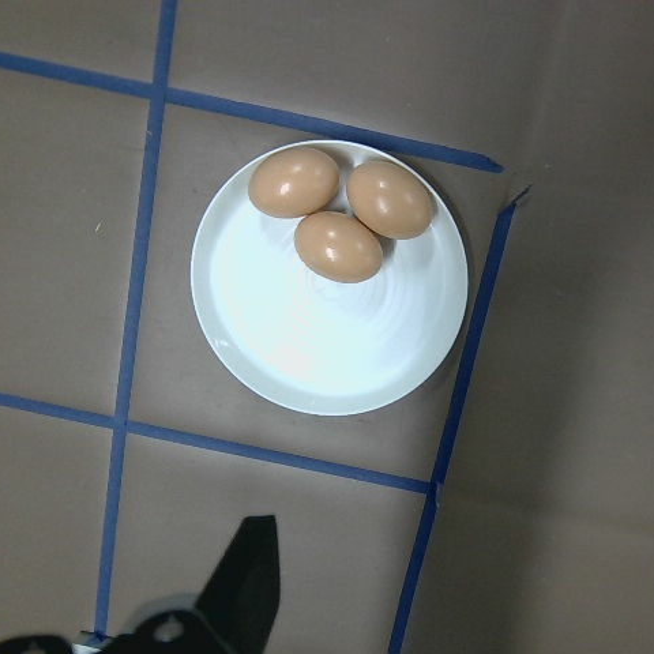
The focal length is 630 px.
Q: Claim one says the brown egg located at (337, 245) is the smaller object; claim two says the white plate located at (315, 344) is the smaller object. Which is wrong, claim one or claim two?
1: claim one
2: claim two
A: 2
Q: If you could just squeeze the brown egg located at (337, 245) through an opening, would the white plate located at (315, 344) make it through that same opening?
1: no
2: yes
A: 1
